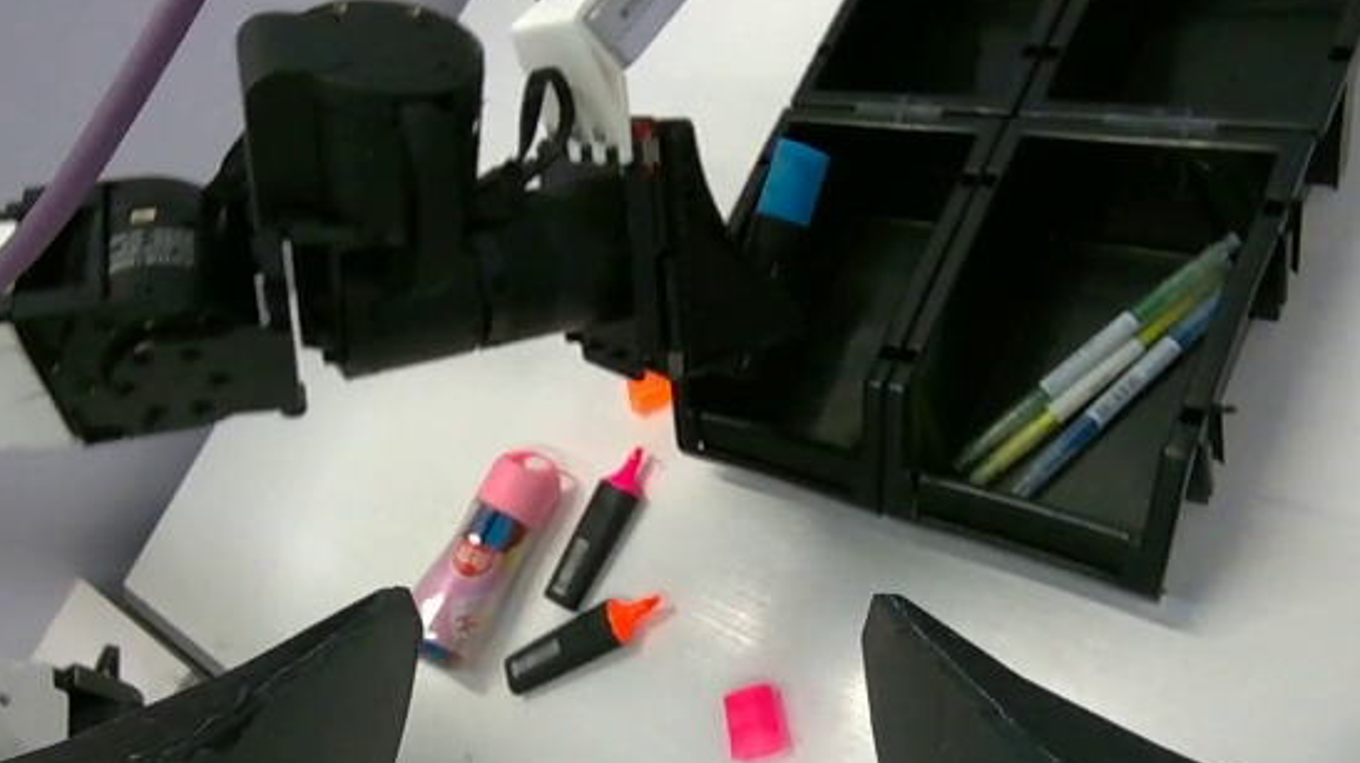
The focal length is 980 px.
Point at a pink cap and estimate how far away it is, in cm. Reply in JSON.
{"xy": [520, 485], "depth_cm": 55.3}
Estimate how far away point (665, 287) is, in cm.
36.5
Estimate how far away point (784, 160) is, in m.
0.430
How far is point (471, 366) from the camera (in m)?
0.662
